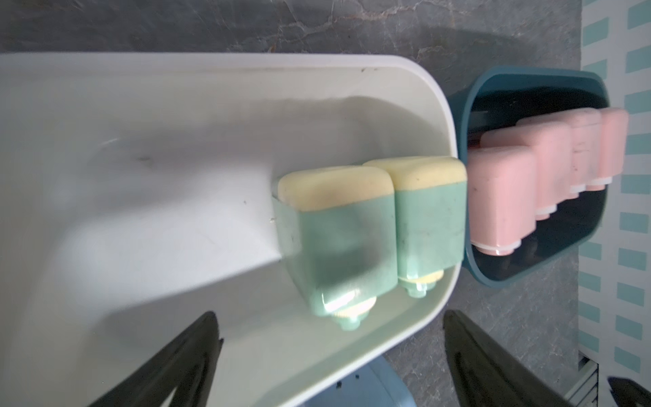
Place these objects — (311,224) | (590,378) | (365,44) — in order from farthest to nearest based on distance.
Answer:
(590,378), (365,44), (311,224)

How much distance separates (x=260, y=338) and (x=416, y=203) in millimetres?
146

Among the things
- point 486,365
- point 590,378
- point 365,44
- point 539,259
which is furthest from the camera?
point 590,378

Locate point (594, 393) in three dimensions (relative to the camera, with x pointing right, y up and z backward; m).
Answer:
(0.524, -0.363, -0.447)

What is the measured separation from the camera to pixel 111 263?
134 millimetres

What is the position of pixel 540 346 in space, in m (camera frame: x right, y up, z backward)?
(0.336, -0.221, -0.358)

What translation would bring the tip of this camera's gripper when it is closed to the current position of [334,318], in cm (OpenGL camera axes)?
(0.3, -0.9, -2.3)

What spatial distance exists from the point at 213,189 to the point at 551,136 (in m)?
0.258

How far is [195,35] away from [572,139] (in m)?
0.303

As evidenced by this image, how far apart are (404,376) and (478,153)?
0.223 m

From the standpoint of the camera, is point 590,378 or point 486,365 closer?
point 486,365

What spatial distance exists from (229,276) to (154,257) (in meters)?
0.046

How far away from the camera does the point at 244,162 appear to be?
160 mm

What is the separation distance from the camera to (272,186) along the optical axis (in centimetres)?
16.8

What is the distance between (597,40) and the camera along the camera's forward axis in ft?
1.216

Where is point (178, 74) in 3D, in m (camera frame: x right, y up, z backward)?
(-0.062, 0.048, -0.094)

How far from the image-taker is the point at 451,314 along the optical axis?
0.288ft

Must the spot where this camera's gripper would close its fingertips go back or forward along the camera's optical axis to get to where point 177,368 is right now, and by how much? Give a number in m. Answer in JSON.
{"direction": "back", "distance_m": 0.020}

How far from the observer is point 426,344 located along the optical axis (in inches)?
9.89

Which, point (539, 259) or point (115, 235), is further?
point (539, 259)

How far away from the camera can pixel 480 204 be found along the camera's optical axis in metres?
0.170

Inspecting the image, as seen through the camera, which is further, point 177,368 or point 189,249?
point 189,249

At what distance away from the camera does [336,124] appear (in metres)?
0.185

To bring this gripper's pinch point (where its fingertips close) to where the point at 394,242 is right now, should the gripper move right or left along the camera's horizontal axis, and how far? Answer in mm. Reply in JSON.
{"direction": "right", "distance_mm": 34}

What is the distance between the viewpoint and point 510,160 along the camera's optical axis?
163 mm

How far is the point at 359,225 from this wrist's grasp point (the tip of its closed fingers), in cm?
4.3
